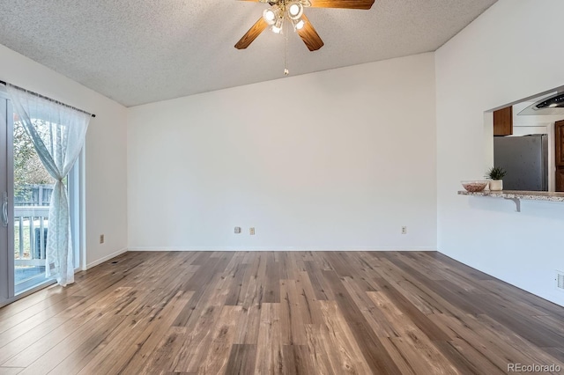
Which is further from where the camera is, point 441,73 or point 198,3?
point 441,73

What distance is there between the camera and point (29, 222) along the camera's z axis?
271 centimetres

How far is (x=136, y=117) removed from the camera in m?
4.31

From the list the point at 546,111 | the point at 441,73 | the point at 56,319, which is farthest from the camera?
the point at 441,73

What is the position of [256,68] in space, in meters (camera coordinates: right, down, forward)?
(-0.38, -1.79, 3.71)

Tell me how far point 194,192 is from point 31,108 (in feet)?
7.28

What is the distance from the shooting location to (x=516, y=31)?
8.69 feet

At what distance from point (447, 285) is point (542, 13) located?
9.42ft

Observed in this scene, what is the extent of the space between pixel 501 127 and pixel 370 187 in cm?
183

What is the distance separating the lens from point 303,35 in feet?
7.84

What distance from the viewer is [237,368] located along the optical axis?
1536 millimetres

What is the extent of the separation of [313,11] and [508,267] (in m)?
3.61

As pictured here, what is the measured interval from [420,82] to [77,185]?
5393mm

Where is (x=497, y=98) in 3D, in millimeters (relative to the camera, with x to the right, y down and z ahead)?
(2547, -1057, 2930)

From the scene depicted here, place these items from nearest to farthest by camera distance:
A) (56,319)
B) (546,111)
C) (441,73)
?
1. (56,319)
2. (546,111)
3. (441,73)

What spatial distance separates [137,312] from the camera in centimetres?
224

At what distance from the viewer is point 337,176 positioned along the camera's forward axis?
4.21 m

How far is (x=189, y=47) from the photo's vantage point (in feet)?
9.64

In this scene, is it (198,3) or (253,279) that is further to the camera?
(253,279)

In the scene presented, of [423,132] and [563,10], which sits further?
[423,132]

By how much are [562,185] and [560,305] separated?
1654 mm

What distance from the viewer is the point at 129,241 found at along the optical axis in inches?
170

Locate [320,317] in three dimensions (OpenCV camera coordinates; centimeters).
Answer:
(33, 111, 212)
